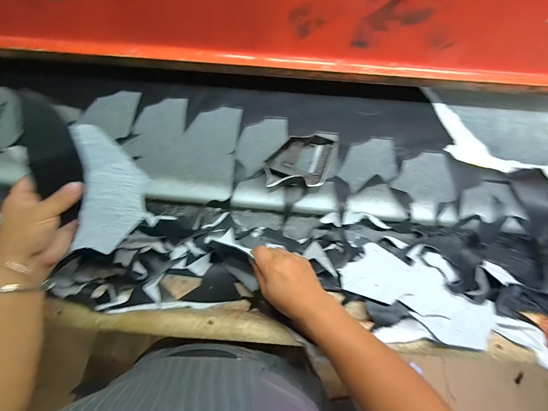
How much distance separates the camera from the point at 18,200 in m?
0.32

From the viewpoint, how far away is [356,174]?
1.645ft

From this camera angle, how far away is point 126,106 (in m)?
0.53

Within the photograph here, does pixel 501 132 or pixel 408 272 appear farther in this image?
pixel 501 132

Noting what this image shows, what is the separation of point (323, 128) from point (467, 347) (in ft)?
1.45

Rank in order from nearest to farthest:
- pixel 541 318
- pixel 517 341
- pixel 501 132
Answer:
1. pixel 517 341
2. pixel 541 318
3. pixel 501 132

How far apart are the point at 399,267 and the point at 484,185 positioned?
24.5cm

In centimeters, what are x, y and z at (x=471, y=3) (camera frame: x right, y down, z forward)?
(30.4, -31.1, 39.3)

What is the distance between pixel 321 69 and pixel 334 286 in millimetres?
416

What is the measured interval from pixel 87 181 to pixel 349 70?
1.624 feet

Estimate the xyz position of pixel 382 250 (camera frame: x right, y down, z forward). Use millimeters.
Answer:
(201, 82, 472)

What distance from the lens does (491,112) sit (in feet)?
1.83

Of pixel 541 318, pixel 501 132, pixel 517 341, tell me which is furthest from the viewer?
pixel 501 132

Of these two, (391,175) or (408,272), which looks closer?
(408,272)

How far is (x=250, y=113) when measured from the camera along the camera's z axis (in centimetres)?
54.3

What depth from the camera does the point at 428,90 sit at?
1.875 feet

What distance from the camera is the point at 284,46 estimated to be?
1.597ft

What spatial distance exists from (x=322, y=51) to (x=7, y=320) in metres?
0.60

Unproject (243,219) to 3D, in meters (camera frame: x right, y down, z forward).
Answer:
(-0.060, 0.028, 0.499)

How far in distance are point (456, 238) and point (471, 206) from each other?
2.61 inches

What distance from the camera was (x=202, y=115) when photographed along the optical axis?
54.2 cm

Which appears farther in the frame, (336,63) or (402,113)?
(402,113)

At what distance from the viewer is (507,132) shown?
1.780ft
